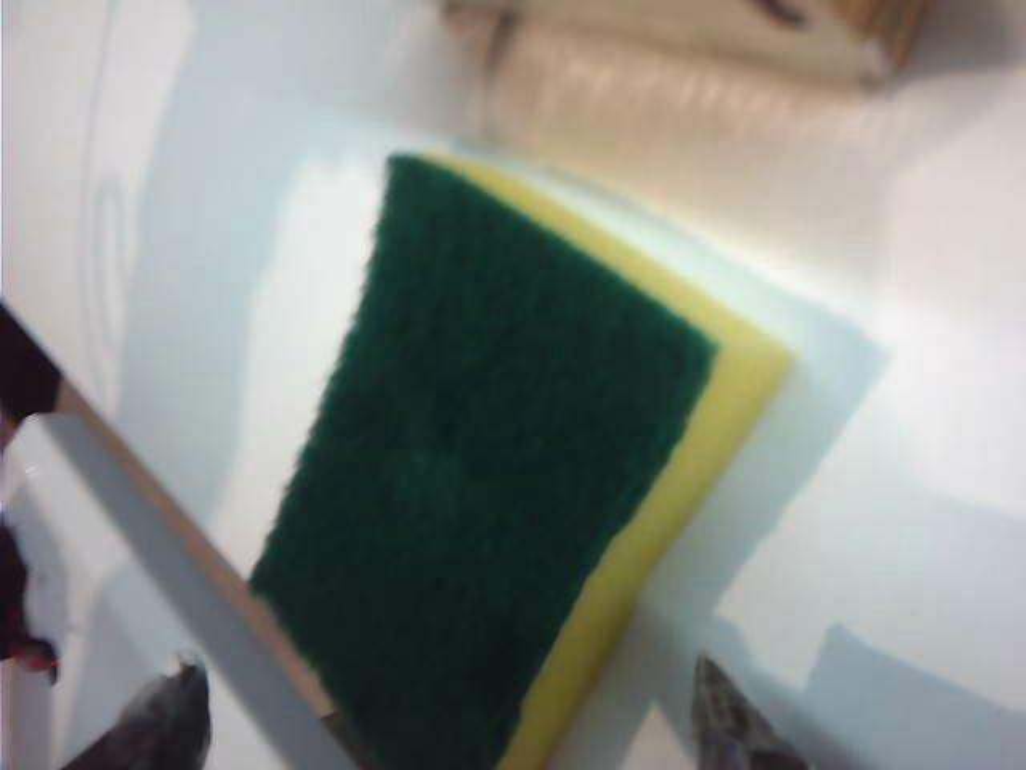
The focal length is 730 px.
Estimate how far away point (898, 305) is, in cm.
10.1
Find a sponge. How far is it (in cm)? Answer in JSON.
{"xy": [454, 642], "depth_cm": 12.8}
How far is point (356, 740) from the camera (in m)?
0.139
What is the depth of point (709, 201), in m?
0.118
